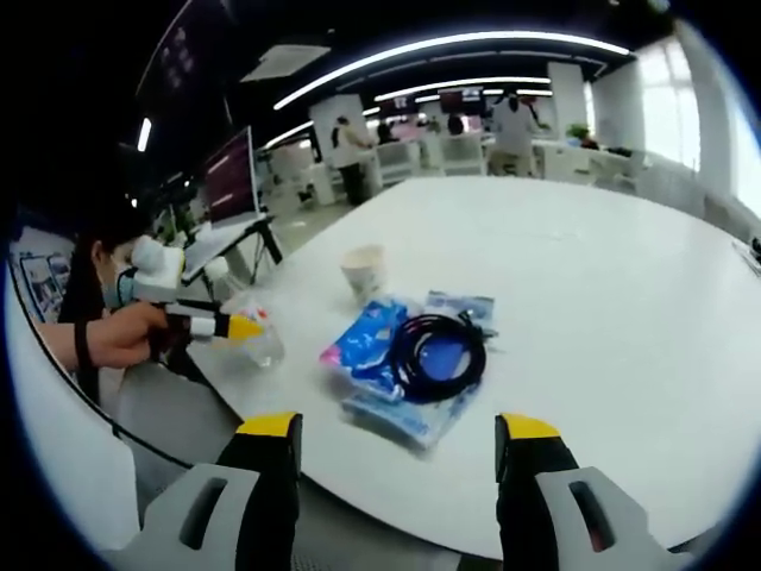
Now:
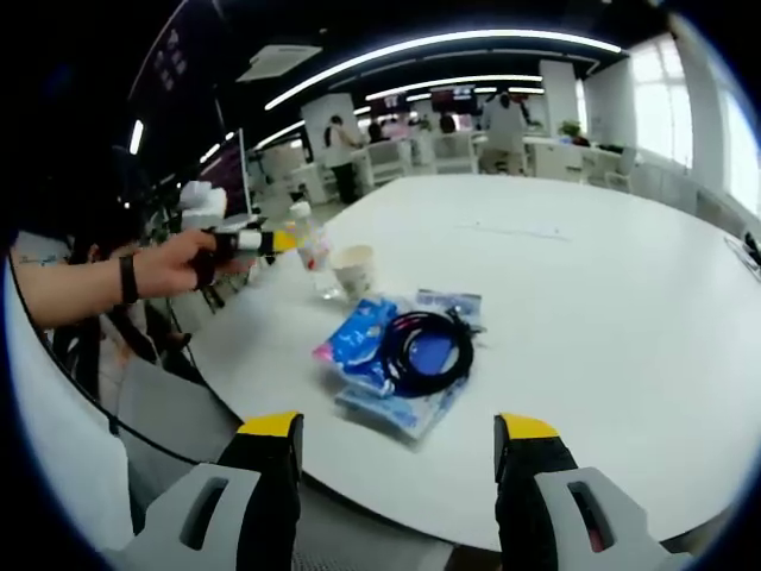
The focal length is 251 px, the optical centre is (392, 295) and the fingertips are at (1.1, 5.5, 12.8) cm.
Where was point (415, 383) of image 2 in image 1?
[425, 389]
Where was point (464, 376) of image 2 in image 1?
[475, 383]
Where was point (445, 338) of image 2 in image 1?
[457, 342]
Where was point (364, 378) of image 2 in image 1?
[372, 383]
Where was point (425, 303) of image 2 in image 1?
[436, 306]
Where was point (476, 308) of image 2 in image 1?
[488, 312]
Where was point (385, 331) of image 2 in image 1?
[395, 334]
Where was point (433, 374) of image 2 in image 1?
[444, 379]
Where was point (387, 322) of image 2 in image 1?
[396, 325]
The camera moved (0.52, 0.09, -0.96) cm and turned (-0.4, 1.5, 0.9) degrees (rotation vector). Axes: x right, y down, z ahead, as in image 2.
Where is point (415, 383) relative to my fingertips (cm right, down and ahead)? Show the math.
In image 1: (425, 389)
Lens distortion: small
Corrected for the turn = (425, 389) rotated by (0.4, -1.5, -0.9) degrees = (420, 386)
Shift in x = 420 − 415 = 5 px, too small to triangulate
Estimated depth ≈ 26.3 cm
Right of the camera ≈ 2.6 cm
Down from the camera ≈ 9.6 cm
From the fingertips = (right, down, depth) − fingertips = (2.6, 9.6, 26.3) − (1.1, 5.5, 12.8) = (1.5, 4.1, 13.5) cm
If I closed now, would that point be between the fingertips? no
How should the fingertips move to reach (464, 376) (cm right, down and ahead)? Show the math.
In image 1: (475, 383)
Lens distortion: small
Corrected for the turn = (475, 383) rotated by (0.4, -1.5, -0.9) degrees = (469, 379)
Shift in x = 469 − 464 = 5 px, too small to triangulate
Estimated depth ≈ 26.6 cm
Right of the camera ≈ 8.2 cm
Down from the camera ≈ 9.2 cm
From the fingertips = (right, down, depth) − fingertips = (8.2, 9.2, 26.6) − (1.1, 5.5, 12.8) = (7.1, 3.7, 13.8) cm
If I closed now, would that point be between the fingertips? no
